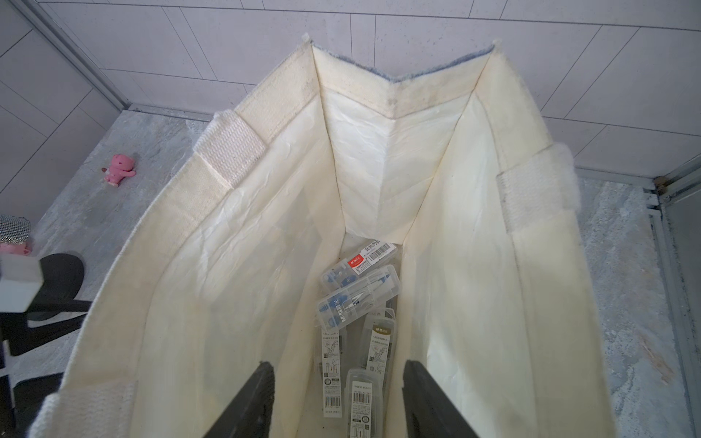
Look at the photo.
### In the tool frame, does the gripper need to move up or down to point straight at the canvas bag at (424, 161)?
up

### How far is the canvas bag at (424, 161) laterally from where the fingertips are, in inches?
3.2 in right

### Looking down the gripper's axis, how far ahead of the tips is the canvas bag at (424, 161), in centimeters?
approximately 17.9 cm

